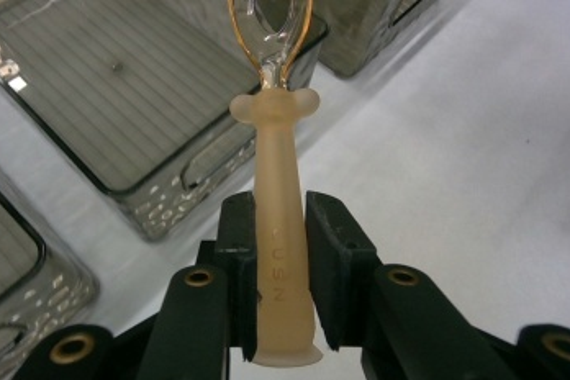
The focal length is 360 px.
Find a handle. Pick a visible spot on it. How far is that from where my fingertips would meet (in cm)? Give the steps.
Where the fingertips would meet: pixel (280, 220), depth: about 11.4 cm
Handle: pixel (272, 110), depth: about 8.7 cm
Ahead = object depth - fingertip depth = 8.7 - 11.4 = -2.7 cm
Right of the fingertips: about -0.4 cm
Down from the fingertips: about -2.9 cm
Distance = sqrt(ahead^2 + right^2 + down^2) = sqrt((-2.7)^2 + (-0.4)^2 + (-2.9)^2) = 4.0 cm
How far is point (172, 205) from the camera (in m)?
0.20
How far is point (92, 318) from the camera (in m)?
0.20
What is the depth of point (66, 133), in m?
0.25
